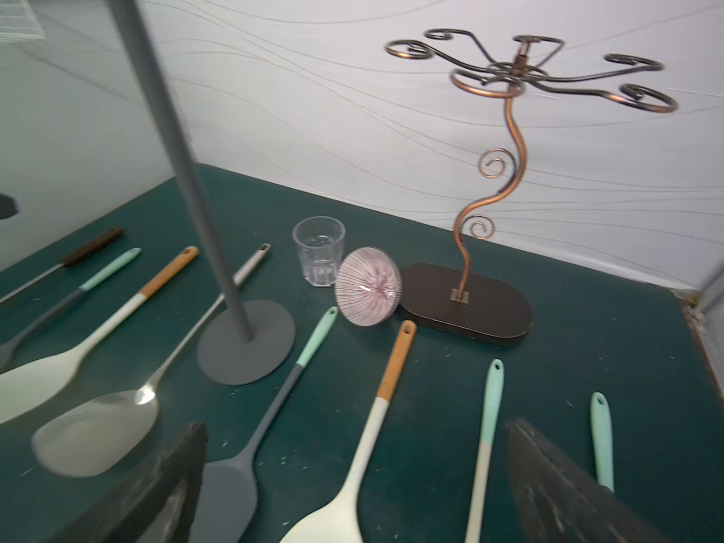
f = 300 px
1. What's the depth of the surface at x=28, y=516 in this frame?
around 11.9 in
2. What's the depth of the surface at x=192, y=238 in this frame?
around 24.2 in
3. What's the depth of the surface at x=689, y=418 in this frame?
around 15.6 in
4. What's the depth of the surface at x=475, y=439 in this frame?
around 14.6 in
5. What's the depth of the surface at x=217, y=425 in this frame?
around 14.5 in
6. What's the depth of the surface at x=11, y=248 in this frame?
around 22.3 in
